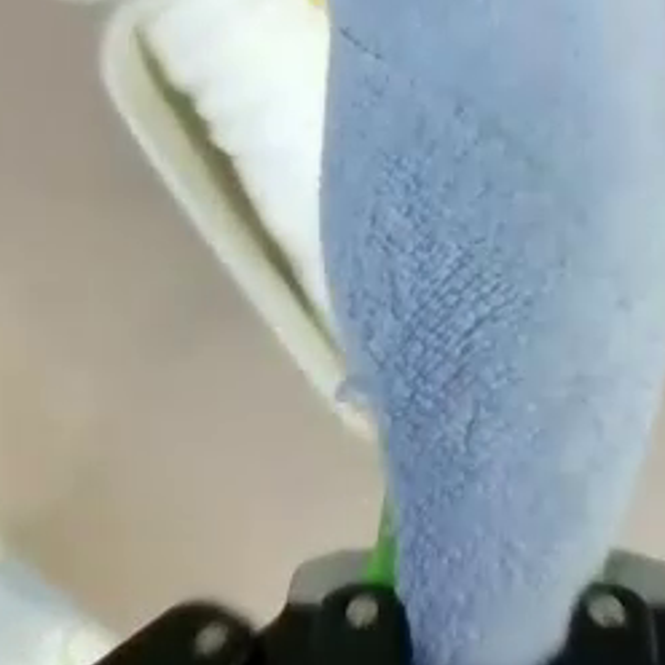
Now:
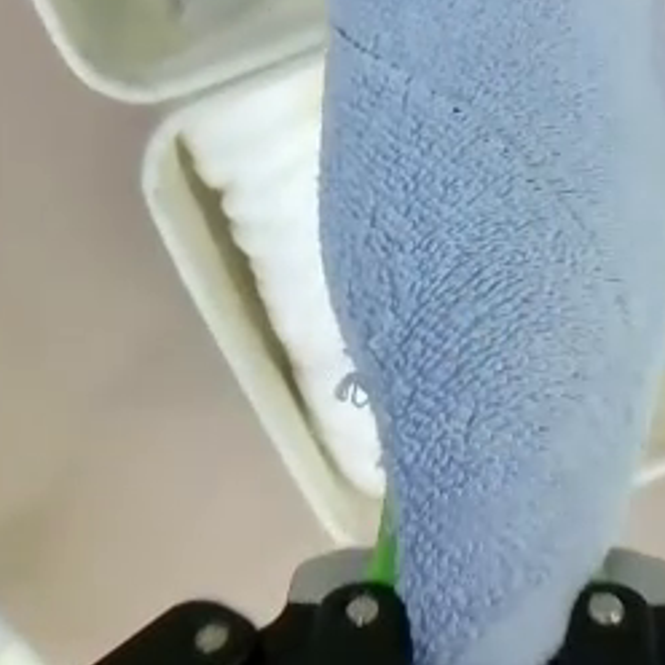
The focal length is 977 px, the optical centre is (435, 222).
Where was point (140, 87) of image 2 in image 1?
out of view
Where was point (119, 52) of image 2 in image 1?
out of view
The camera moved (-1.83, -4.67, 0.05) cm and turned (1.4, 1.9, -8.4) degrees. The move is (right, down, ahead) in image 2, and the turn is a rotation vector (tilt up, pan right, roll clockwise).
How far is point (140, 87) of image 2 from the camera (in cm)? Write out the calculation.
In image 1: out of view, so can't triangulate
Depth ≈ 31.4 cm
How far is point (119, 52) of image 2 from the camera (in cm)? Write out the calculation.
In image 1: out of view, so can't triangulate
Depth ≈ 33.2 cm
